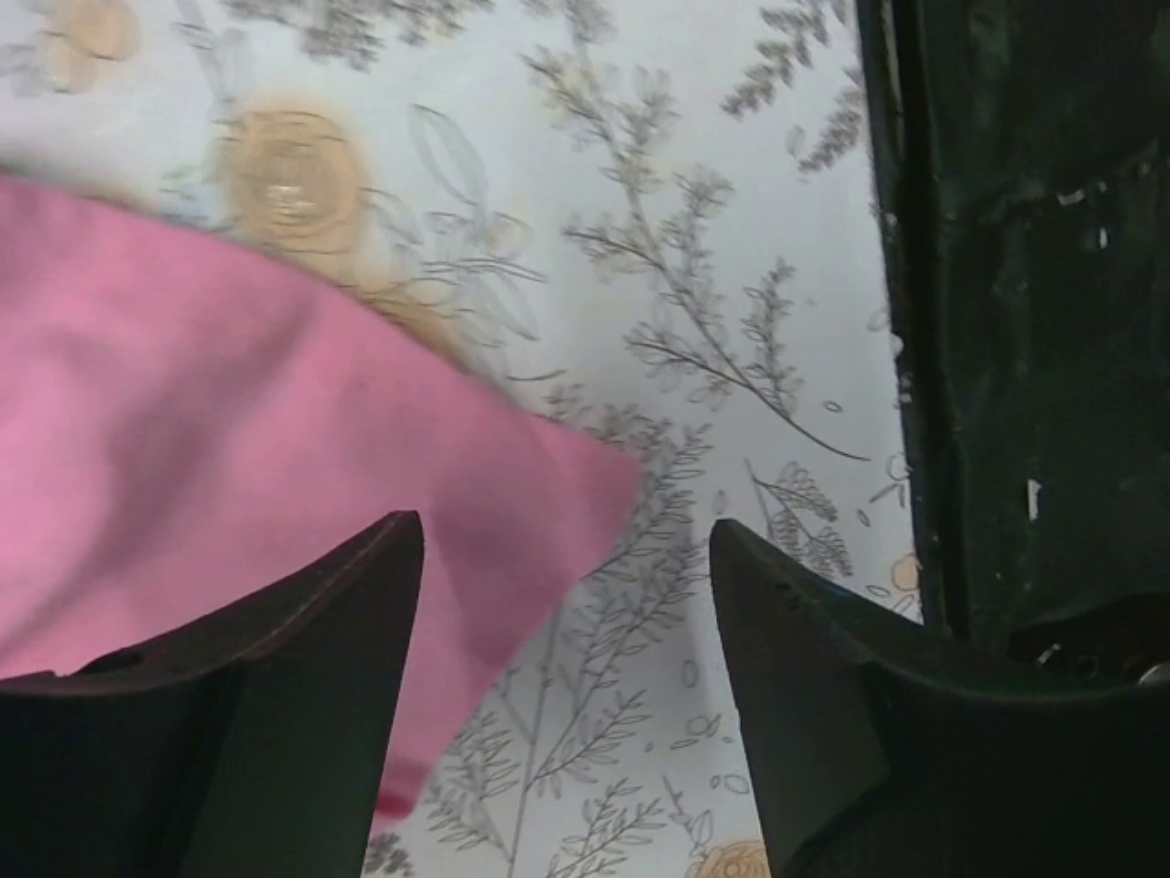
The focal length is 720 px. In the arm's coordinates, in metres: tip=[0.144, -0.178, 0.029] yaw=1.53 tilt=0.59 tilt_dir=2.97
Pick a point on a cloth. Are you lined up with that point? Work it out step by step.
Cloth: pixel (212, 416)
Where the gripper would land: (560, 510)
Offset right in the picture ~ -0.073 m
Offset up in the picture ~ 0.023 m
Picture right, in the arm's axes = (cos(yaw), sin(yaw)) = (cos(1.53), sin(1.53)) = (0.041, 0.999)
Picture up, in the arm's axes = (-sin(yaw), cos(yaw)) = (-0.999, 0.041)
Move = offset right * picture right + offset up * picture up = -0.073 * (0.041, 0.999) + 0.023 * (-0.999, 0.041) = (-0.026, -0.072) m
Goal = tip + move = (0.144, -0.178) + (-0.026, -0.072) = (0.118, -0.250) m
Length of the move = sqrt((-0.026)**2 + (-0.072)**2) = 0.077 m
Lined up (within 0.02 m)? 0.077 >= 0.02, so no
